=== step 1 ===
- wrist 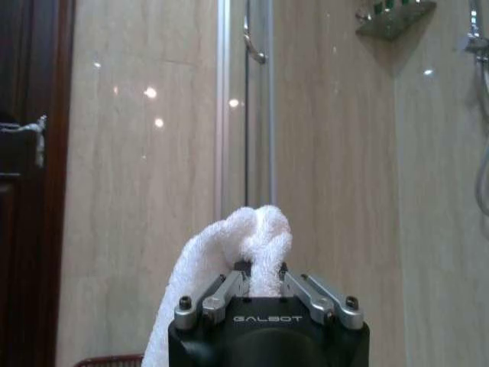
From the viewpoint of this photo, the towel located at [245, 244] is 7.7 inches away.
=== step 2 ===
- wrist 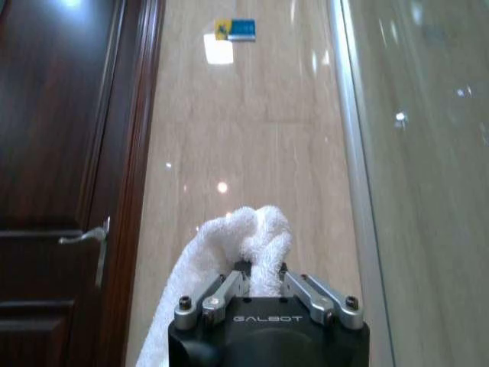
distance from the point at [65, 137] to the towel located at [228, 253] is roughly 30.2 inches
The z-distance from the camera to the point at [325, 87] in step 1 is 44.1 inches.
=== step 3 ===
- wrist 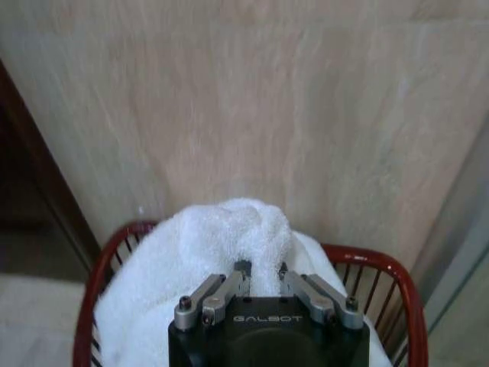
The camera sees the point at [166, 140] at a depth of 10.8 inches.
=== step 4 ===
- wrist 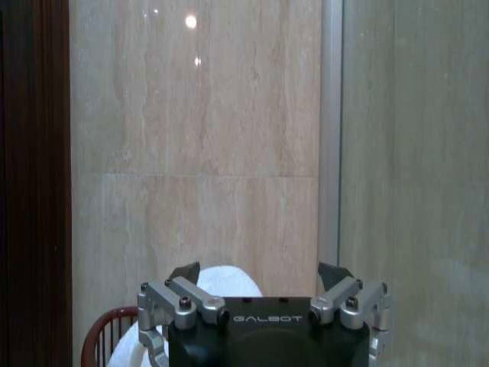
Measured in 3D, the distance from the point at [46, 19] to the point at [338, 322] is 23.6 inches.
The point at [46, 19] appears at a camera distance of 17.8 inches.
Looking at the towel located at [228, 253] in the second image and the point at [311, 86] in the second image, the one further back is the point at [311, 86] in the second image.
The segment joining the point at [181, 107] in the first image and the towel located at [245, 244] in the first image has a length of 32.2 inches.
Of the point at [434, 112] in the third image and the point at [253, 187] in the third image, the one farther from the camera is the point at [253, 187] in the third image.
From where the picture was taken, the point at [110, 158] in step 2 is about 28.1 inches away.
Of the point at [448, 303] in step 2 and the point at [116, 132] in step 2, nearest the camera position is the point at [448, 303] in step 2.
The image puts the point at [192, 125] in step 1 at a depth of 36.9 inches.
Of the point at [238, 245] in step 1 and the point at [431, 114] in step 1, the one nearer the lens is the point at [238, 245] in step 1.
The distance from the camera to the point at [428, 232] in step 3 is 10.7 inches.
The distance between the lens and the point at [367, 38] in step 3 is 7.5 inches.
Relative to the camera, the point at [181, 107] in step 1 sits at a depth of 36.7 inches.
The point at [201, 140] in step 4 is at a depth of 20.9 inches.
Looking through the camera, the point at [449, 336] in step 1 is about 35.4 inches away.
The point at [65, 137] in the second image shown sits 28.8 inches from the camera.
